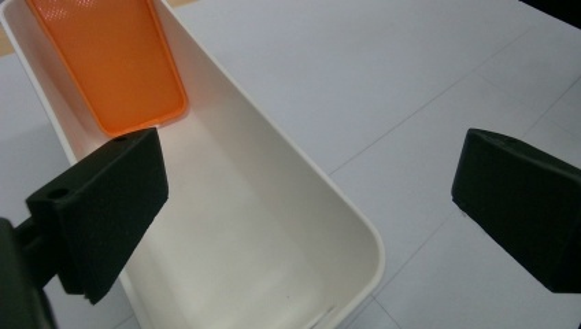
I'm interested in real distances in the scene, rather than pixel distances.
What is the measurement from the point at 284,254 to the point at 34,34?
0.239 metres

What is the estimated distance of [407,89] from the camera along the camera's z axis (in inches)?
13.26

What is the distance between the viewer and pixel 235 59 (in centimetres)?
33.2

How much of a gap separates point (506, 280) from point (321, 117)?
204 millimetres

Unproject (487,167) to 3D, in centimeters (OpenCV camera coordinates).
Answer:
(5.1, 0.1, 7.6)

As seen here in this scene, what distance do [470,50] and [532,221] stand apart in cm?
41.7

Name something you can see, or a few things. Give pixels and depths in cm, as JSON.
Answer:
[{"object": "orange phone case", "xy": [113, 62], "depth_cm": 23.3}]

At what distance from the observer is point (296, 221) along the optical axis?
197 millimetres

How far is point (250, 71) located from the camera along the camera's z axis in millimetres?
323

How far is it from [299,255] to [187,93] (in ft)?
0.556

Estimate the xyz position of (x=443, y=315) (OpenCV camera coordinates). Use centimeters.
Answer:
(10.8, 10.6, 20.5)

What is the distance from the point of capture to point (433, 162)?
282 mm

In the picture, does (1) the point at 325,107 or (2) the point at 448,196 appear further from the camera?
(1) the point at 325,107

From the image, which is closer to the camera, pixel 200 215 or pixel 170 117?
pixel 200 215

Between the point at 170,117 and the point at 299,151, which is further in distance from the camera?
the point at 170,117

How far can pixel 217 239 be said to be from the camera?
0.709 ft

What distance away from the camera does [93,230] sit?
61 mm

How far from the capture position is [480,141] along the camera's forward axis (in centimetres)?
7.8
